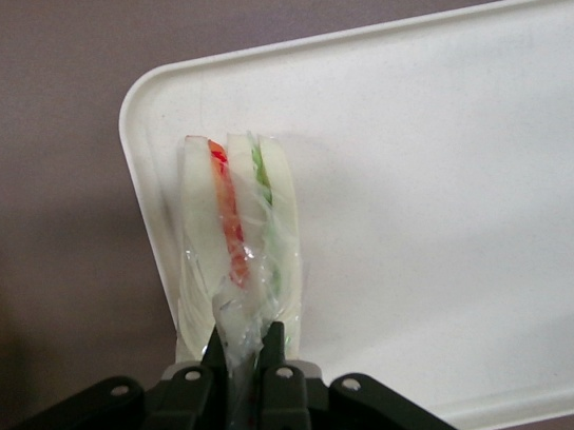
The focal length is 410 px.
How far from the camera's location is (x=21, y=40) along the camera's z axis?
0.218 m

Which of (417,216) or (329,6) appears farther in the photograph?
(417,216)

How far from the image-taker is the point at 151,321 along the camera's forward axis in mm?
261

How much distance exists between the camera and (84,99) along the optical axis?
0.743 feet

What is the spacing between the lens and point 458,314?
263mm

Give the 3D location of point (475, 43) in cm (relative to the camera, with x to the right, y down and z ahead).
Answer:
(10.5, -9.5, 22.2)

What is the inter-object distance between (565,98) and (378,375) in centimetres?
20.6

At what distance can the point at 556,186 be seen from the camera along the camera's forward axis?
243 mm

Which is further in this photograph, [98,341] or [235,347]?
[98,341]

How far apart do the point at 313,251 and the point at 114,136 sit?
13.3 cm

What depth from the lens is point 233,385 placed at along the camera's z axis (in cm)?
13.0

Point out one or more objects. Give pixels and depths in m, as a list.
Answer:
- sandwich [234, 245]: 0.181 m

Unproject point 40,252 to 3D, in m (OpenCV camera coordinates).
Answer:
(-0.147, 0.022, 0.248)

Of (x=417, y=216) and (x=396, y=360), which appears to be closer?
(x=417, y=216)

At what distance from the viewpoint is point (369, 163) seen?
23.7cm

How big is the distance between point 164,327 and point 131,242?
2.30 inches

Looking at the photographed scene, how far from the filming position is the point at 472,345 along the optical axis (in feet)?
0.884

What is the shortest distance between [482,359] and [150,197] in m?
0.239
